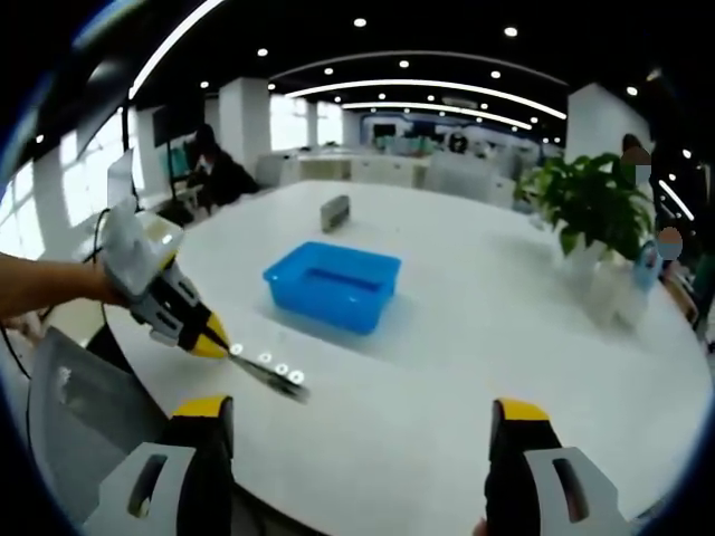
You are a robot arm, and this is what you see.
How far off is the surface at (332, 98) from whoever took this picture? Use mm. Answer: 4451 millimetres
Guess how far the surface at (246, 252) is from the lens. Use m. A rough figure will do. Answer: 0.48 metres
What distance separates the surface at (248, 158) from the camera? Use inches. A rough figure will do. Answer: 121 inches
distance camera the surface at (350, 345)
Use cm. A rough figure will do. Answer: 28 centimetres
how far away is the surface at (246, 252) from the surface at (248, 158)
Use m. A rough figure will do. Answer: 3.56 metres
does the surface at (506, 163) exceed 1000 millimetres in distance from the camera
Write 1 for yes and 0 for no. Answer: 1
